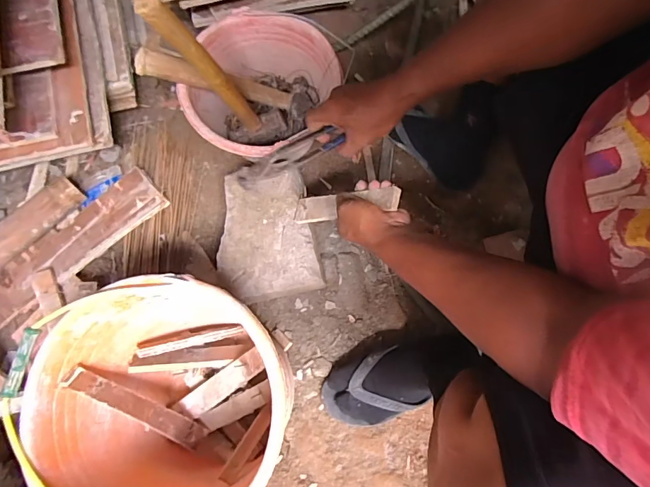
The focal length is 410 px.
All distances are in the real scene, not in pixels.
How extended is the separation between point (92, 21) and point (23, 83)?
7.26 inches

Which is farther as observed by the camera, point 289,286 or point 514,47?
point 289,286

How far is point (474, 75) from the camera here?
420 millimetres

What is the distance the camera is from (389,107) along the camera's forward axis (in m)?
0.458

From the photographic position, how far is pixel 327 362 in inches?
27.06

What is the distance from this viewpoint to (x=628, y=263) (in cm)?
25.3

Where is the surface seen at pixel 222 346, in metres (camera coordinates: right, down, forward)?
(-0.157, 0.160, 0.652)

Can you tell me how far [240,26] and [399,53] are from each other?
366mm

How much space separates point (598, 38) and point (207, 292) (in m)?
0.480

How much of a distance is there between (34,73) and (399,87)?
0.609 meters

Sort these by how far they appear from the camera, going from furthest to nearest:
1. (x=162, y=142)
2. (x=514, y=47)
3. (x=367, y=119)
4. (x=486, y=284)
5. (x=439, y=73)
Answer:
(x=162, y=142) → (x=367, y=119) → (x=439, y=73) → (x=514, y=47) → (x=486, y=284)

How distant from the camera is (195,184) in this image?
80.5 cm

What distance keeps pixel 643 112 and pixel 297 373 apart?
0.582 meters

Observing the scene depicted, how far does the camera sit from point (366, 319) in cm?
71.6

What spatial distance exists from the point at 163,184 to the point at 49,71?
0.792 feet

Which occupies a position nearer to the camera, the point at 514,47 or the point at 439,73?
the point at 514,47

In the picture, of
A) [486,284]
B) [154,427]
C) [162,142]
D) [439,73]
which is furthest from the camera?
[162,142]

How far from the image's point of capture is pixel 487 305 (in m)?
0.310

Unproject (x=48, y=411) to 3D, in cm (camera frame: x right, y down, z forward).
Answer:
(-33.3, 20.3, 52.9)

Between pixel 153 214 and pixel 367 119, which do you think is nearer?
pixel 367 119

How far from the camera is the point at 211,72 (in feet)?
1.852

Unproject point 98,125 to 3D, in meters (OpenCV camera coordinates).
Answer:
(-0.389, -0.205, 0.747)

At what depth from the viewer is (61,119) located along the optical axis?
0.701m
